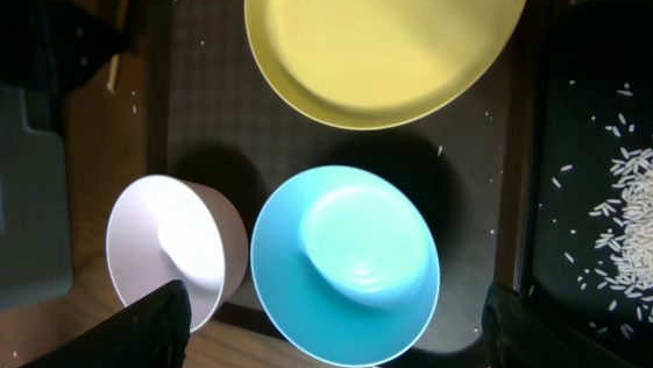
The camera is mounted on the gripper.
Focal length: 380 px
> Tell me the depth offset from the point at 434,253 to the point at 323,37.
Approx. 5.2 cm
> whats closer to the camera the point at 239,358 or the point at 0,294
The point at 239,358
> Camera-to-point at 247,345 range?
Approx. 31.6 cm
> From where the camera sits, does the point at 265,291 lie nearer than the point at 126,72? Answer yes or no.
Yes
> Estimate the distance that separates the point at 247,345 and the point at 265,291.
Approx. 8.9 cm
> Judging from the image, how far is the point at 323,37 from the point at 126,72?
Approx. 20.1 cm
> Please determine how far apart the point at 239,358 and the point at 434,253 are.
Approx. 20.1 cm
